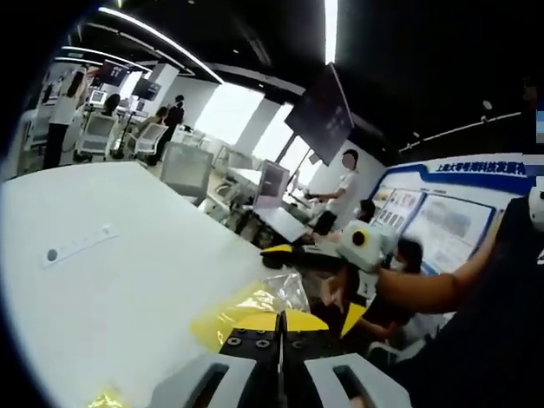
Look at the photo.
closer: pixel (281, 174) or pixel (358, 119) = pixel (281, 174)
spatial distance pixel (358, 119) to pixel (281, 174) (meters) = 3.36
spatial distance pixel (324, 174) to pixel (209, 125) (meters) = 3.52
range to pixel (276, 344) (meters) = 0.06
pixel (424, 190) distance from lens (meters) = 1.88
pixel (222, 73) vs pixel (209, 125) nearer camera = pixel (222, 73)
